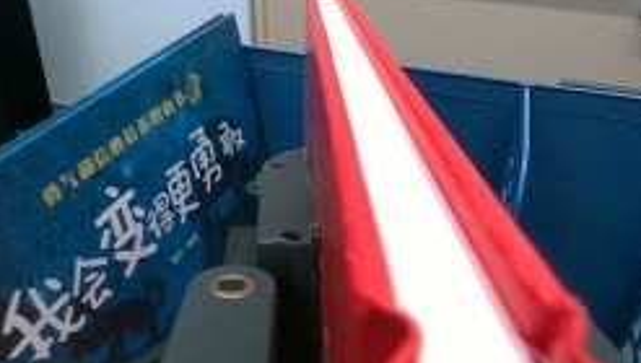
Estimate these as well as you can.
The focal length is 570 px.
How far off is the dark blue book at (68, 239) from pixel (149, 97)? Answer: 7.1 centimeters
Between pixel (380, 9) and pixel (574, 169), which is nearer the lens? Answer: pixel (574, 169)
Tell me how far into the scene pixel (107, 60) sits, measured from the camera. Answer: 176.7 centimeters
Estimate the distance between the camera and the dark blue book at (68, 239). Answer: 20.8 centimeters
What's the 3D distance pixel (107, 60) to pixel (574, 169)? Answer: 172.6 centimeters
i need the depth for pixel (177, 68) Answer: 26.1 centimeters
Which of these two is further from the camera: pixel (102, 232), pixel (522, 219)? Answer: pixel (522, 219)
